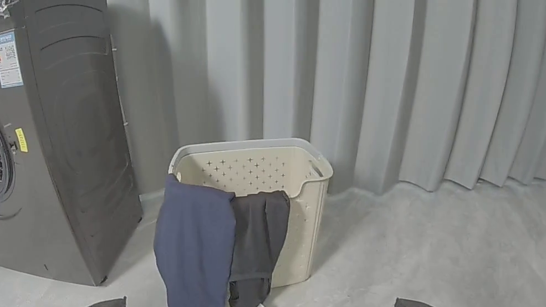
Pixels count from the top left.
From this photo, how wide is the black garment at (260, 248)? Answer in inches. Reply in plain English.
The real-world width of the black garment at (260, 248) is close to 4.3 in.

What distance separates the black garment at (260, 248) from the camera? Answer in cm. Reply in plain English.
Relative to the camera, the black garment at (260, 248) sits at a depth of 61.9 cm.

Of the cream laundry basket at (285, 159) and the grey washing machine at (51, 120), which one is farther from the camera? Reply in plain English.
Measured from the camera, the farther of the grey washing machine at (51, 120) and the cream laundry basket at (285, 159) is the cream laundry basket.

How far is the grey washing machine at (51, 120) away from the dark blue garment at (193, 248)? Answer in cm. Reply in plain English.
Measured point to point, the grey washing machine at (51, 120) and the dark blue garment at (193, 248) are 42.9 cm apart.

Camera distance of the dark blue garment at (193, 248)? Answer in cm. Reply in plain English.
Measured from the camera, the dark blue garment at (193, 248) is 59.8 cm away.

